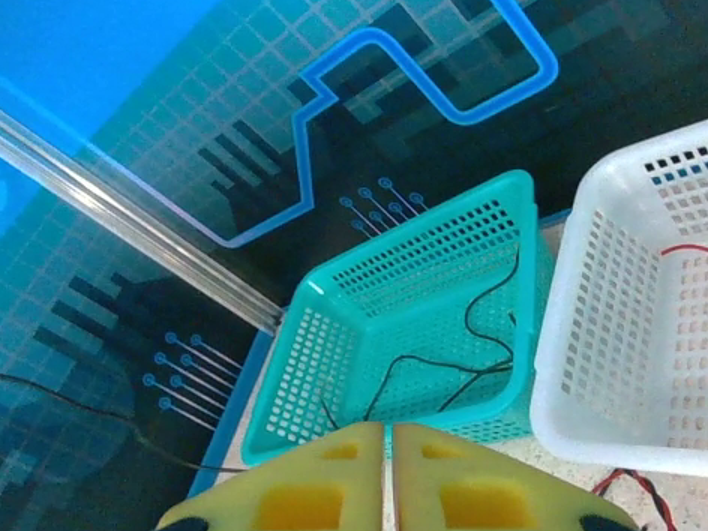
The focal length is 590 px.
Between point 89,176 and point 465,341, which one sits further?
point 89,176

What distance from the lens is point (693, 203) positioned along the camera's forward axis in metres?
0.46

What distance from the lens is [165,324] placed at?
0.94 metres

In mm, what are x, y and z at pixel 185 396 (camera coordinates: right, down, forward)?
(-260, 203, 933)

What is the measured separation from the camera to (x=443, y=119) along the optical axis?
2.022 feet

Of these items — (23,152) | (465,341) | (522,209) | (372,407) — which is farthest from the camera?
(23,152)

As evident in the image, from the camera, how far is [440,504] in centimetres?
7.0

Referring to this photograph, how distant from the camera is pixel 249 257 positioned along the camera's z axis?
95.2cm

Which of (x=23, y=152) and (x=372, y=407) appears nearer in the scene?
(x=372, y=407)

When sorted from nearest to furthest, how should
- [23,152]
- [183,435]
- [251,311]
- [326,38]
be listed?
[326,38]
[23,152]
[183,435]
[251,311]

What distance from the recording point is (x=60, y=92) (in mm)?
761

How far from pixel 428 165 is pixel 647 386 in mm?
344

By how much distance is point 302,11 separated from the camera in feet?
1.85

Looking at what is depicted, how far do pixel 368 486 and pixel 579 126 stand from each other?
572 millimetres

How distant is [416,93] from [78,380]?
0.61 metres

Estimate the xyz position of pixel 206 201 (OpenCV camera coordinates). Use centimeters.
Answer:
(-21.4, -9.3, 86.3)

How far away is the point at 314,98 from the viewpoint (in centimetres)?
64.8

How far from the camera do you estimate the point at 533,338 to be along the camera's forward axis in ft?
1.43

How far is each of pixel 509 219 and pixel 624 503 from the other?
286 millimetres

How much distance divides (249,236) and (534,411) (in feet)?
1.98

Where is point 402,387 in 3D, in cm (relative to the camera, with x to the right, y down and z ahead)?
(5.5, 13.6, 66.3)

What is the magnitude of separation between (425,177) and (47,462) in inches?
23.96

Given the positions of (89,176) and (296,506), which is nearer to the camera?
(296,506)
